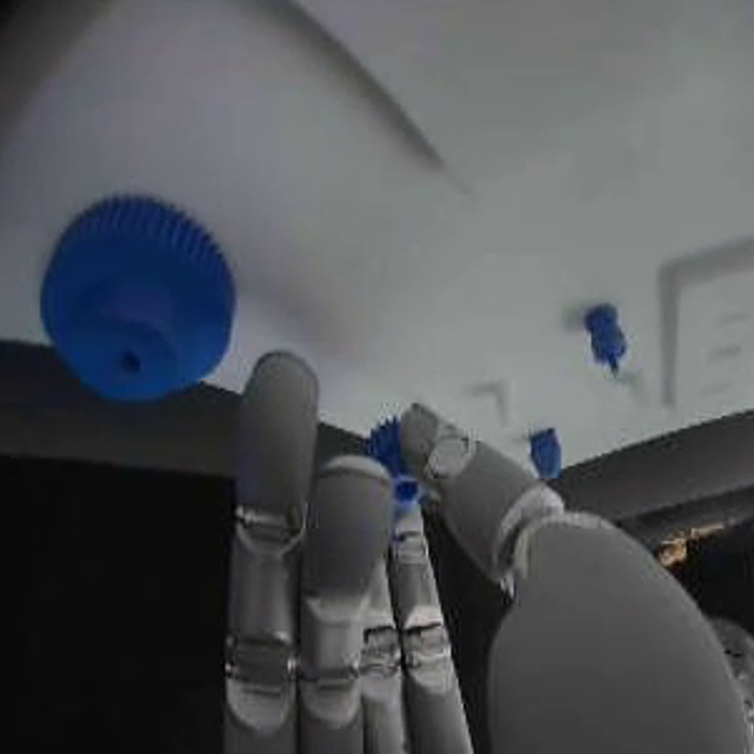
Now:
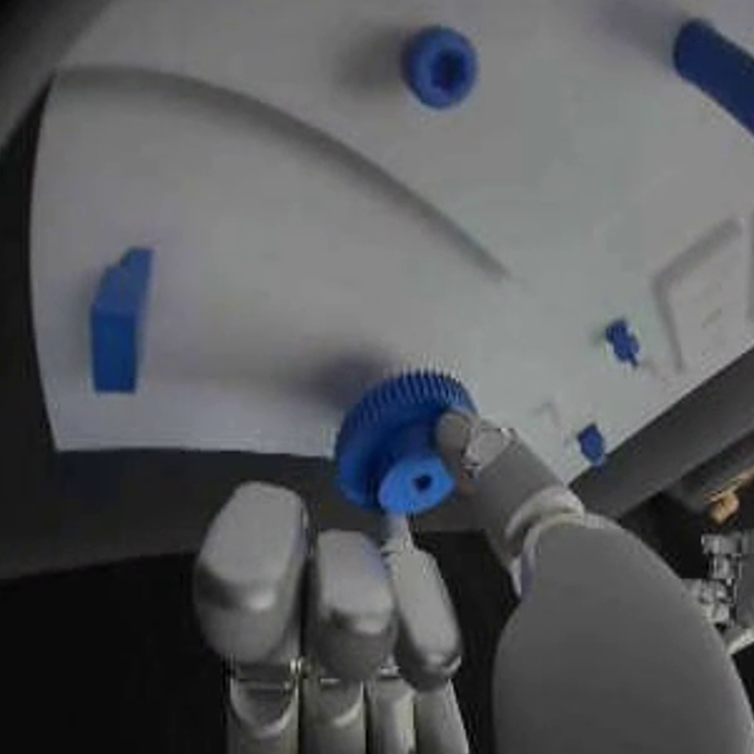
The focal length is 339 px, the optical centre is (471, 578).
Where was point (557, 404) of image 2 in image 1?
[508, 392]
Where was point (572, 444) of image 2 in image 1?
[522, 446]
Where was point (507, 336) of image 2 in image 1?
[443, 273]
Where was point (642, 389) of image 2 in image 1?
[617, 407]
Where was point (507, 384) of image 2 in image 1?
[440, 343]
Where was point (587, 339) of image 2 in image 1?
[560, 318]
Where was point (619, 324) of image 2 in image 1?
[606, 311]
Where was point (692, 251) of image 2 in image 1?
[723, 254]
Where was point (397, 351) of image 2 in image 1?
[275, 254]
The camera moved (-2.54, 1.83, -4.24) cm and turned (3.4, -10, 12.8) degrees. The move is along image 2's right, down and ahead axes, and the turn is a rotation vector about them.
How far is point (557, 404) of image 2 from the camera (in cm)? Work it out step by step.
Same point in image 1: (508, 392)
Lens distortion: too large to triangulate
Estimated depth ≈ 20.6 cm
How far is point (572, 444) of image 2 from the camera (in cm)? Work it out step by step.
Same point in image 1: (522, 446)
Lens distortion: too large to triangulate
Estimated depth ≈ 27.0 cm
